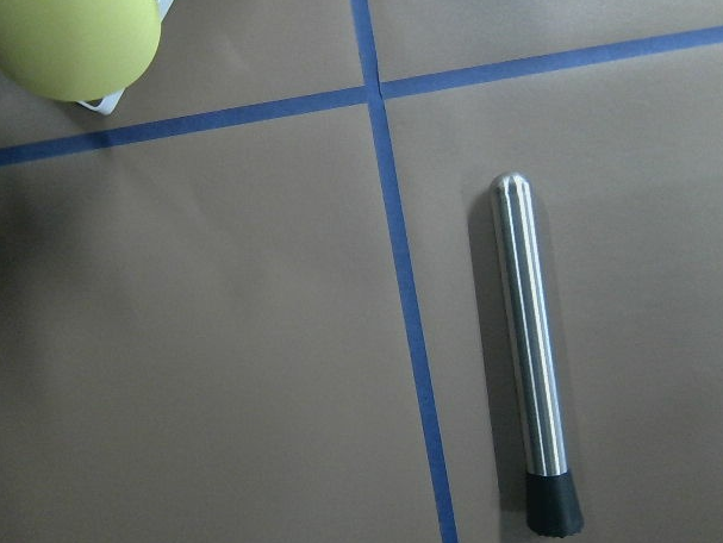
Give a pixel on the steel muddler, and its distance along the optical axis in mm. <530, 356>, 316 millimetres
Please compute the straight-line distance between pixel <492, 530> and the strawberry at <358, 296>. I'd need a view that shows the strawberry, and this one doesn't.
